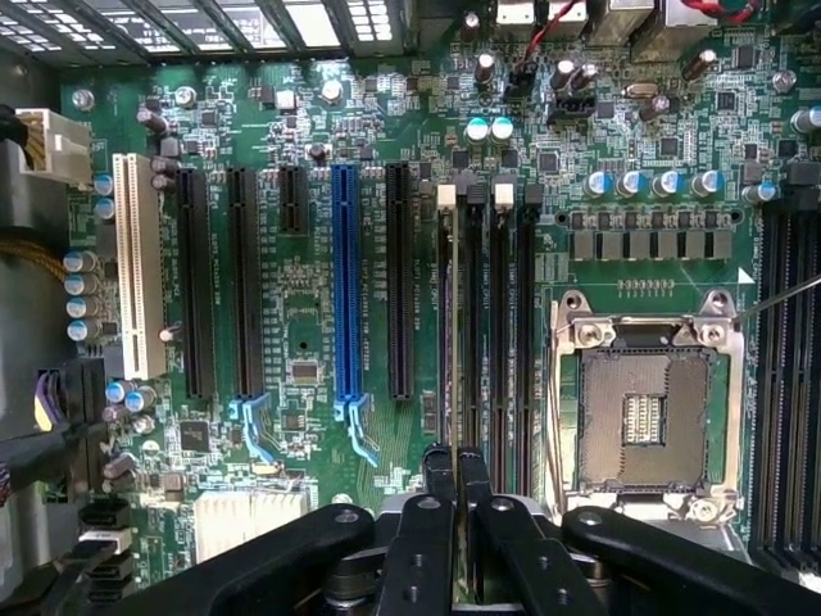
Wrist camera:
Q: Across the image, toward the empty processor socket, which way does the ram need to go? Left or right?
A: right
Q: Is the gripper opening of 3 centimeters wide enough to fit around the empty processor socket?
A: Nope
